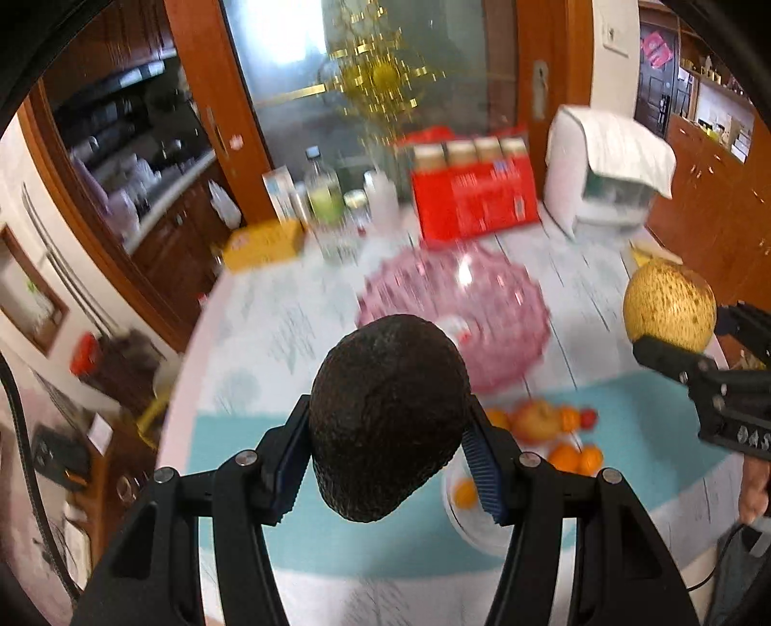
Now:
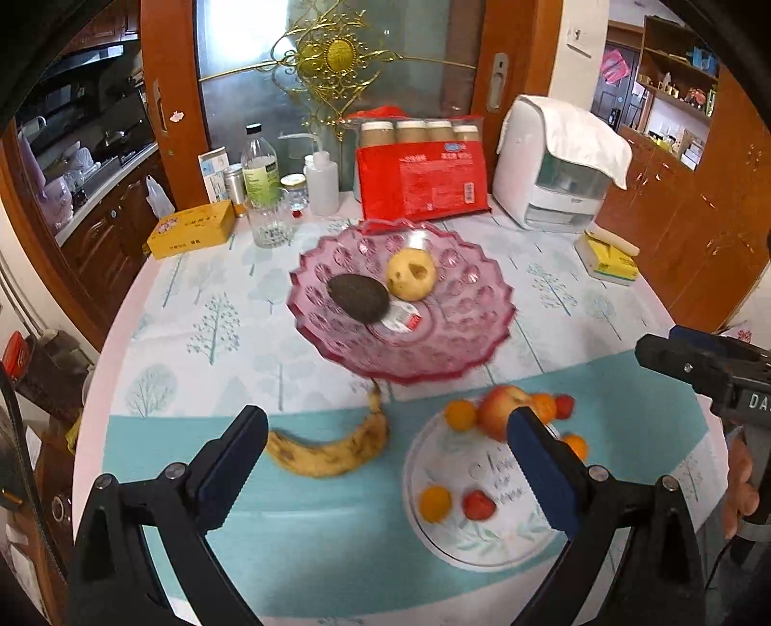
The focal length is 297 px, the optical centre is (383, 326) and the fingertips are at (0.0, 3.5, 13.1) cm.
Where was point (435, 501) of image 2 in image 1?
[466, 492]
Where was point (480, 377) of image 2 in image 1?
[518, 390]
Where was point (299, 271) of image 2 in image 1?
[365, 295]
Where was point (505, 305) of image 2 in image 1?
[542, 325]
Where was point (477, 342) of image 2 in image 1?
[516, 359]
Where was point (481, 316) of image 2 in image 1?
[521, 335]
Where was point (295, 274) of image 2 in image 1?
[362, 297]
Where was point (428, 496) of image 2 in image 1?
[461, 488]
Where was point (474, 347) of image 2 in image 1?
[513, 363]
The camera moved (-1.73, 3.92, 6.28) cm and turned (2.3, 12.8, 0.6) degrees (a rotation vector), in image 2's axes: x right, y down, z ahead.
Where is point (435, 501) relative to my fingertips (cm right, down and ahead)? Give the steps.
In image 1: (466, 492)
Lens distortion: too large to triangulate
Depth by eye ≈ 23.5 cm
Right of the camera ≈ 4.8 cm
Down from the camera ≈ 16.0 cm
From the fingertips = (right, down, depth) - fingertips = (4.8, 16.0, 23.5) - (0.0, 3.5, 13.1) = (4.8, 12.5, 10.4) cm
Would closing now pinch that exact spot? no
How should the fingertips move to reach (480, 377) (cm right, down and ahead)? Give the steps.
In image 1: (518, 390)
Lens distortion: too large to triangulate
Depth by eye ≈ 35.0 cm
Right of the camera ≈ 11.9 cm
Down from the camera ≈ 6.3 cm
From the fingertips = (right, down, depth) - fingertips = (11.9, 6.3, 35.0) - (0.0, 3.5, 13.1) = (11.9, 2.8, 21.9) cm
Would closing now pinch that exact spot? no
